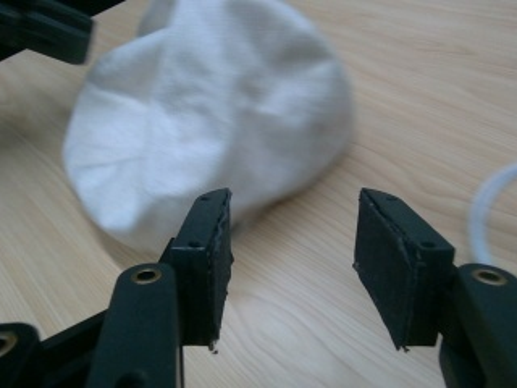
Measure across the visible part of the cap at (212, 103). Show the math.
True size: about 17.0 cm
Edges: (71, 187), (321, 39)
Size in pixels = sqrt((321 - 71)^2 + (187 - 39)^2) = 291 px
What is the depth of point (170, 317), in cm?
5.7
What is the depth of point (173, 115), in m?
0.17
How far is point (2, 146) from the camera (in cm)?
29.6
